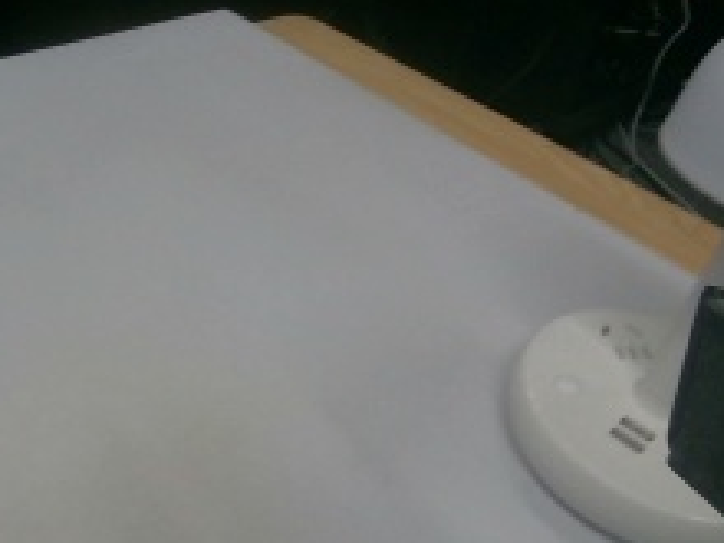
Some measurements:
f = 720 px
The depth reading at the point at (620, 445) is 300 millimeters.
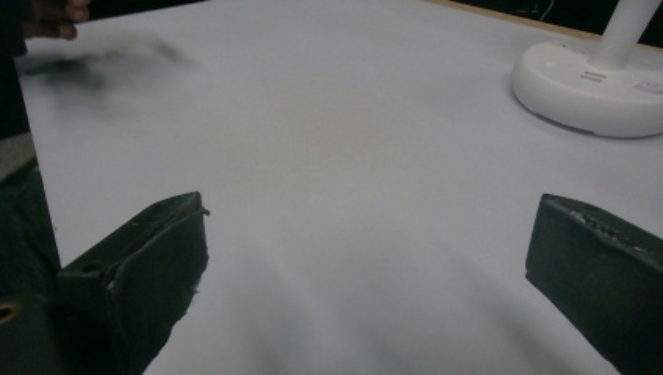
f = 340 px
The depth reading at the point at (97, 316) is 56 millimeters.
